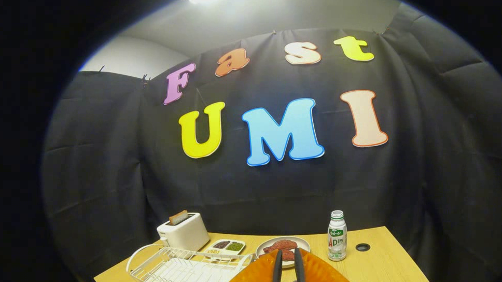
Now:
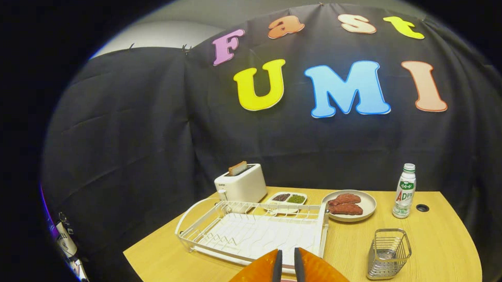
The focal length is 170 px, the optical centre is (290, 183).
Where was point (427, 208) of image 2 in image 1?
[368, 246]
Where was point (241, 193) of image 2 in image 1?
[181, 241]
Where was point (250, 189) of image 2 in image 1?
[190, 238]
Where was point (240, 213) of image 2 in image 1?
[182, 259]
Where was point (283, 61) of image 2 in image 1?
[223, 104]
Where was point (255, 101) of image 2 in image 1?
[196, 148]
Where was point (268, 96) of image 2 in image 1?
[207, 143]
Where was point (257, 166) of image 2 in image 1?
[197, 215]
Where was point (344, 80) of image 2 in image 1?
[279, 123]
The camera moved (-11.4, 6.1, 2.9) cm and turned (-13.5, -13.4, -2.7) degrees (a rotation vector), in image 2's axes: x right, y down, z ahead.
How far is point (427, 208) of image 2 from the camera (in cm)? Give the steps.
Same point in image 1: (368, 246)
Lens distortion: too large to triangulate
Depth ≈ 48.9 cm
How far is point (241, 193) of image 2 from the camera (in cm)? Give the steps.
Same point in image 1: (181, 241)
Lens distortion: too large to triangulate
Depth ≈ 63.9 cm
